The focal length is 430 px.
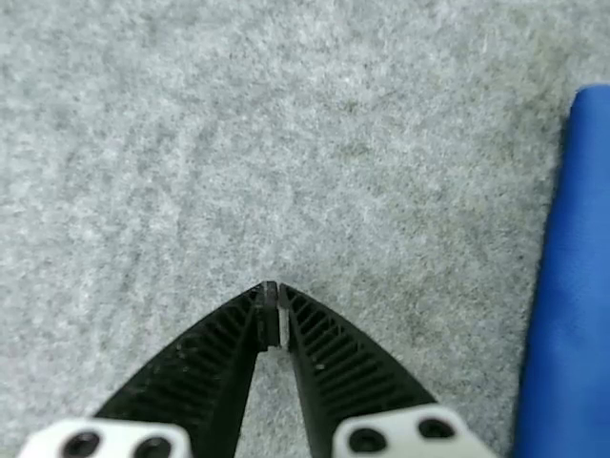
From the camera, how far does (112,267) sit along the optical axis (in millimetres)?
134

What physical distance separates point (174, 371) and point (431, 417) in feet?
0.169

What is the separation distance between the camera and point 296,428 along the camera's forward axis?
0.135 meters

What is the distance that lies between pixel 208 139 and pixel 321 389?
0.269 feet

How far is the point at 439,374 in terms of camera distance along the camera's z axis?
13.6 centimetres

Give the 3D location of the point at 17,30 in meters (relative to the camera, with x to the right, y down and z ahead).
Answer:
(-0.086, -0.061, 0.134)

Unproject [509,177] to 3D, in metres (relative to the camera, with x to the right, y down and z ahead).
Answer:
(0.067, -0.014, 0.134)

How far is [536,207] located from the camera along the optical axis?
0.440 feet

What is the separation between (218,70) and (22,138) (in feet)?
0.210

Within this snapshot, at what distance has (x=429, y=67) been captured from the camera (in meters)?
0.134

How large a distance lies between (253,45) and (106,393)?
0.116 metres

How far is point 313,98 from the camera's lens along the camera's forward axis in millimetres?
134

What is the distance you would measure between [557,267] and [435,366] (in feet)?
0.155

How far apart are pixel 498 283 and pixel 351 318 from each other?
47mm

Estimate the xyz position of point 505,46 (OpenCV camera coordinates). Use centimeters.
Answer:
(6.5, -5.5, 13.4)

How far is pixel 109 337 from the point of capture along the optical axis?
0.133 metres

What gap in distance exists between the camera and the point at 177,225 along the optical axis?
0.134 metres

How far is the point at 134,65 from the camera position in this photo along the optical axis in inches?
5.27
